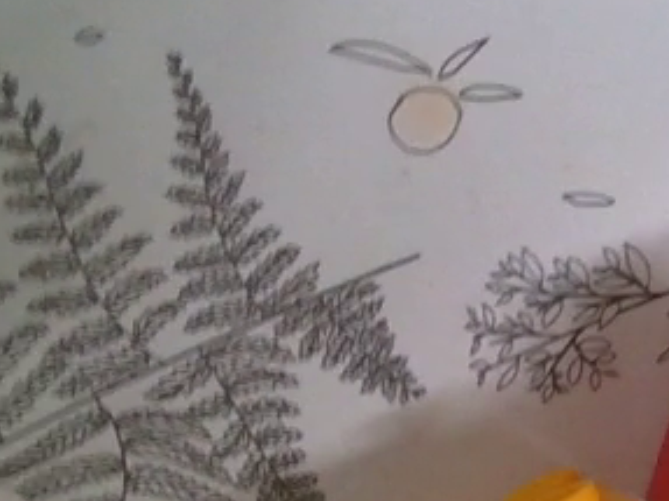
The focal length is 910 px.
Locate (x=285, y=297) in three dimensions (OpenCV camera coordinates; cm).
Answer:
(-0.5, 0.6, 10.9)

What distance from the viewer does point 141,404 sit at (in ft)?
0.360

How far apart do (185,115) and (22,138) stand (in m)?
0.019

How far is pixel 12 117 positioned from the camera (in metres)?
0.117

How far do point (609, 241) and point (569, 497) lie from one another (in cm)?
3.9

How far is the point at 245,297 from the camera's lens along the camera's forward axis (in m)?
0.110

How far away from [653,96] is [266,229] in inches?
1.90

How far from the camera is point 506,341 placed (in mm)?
104

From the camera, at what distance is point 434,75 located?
4.35 inches

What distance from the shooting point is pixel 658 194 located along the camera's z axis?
0.104 metres

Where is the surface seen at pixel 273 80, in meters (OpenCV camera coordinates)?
(-0.007, -0.020, 0.113)

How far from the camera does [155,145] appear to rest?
4.50 inches

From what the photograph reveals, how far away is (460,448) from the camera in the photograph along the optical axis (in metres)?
0.103

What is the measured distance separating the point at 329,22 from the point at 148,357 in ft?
0.148

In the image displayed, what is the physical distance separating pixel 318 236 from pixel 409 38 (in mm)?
26

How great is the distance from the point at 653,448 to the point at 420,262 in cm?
3.5

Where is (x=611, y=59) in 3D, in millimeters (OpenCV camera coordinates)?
(33, -23, 108)

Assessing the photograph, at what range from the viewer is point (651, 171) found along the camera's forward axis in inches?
4.13
